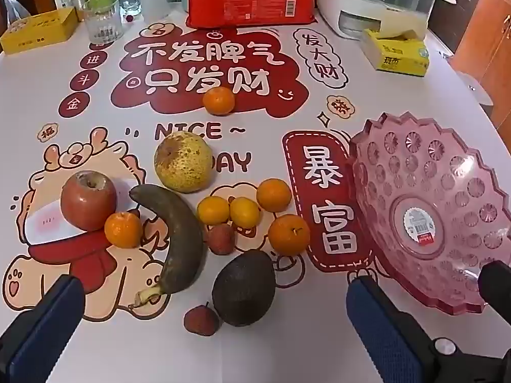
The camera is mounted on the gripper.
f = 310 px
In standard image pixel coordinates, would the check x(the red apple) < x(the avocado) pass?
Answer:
yes
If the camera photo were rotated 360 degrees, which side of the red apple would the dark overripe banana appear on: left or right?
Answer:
right
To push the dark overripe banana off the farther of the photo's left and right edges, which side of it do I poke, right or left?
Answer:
left
